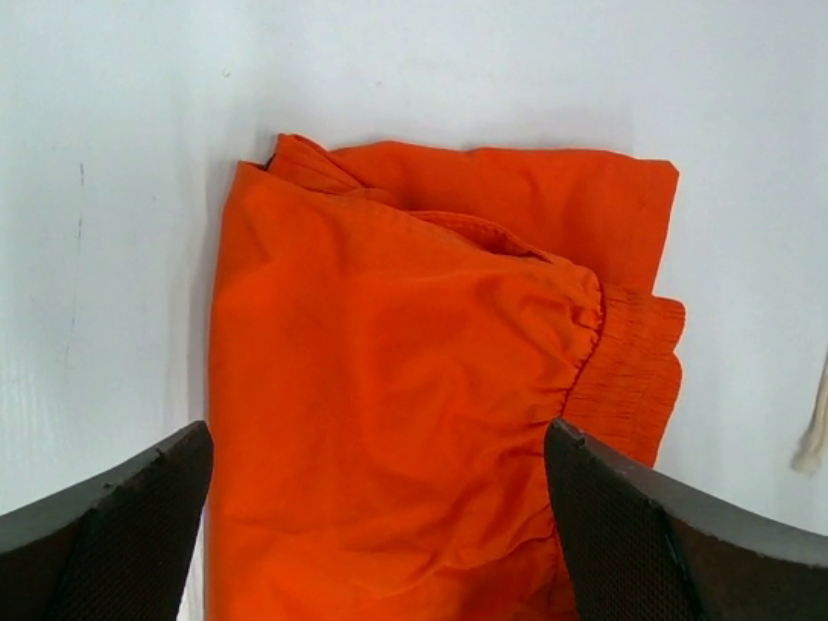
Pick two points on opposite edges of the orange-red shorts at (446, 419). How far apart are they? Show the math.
True size: about 25.3 cm
Endpoints: (210, 409), (662, 430)
Size in the image = sqrt((662 - 210)^2 + (430 - 409)^2) = 452 px
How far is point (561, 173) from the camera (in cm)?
33.7
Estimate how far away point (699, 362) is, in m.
0.40
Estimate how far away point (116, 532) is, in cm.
9.6
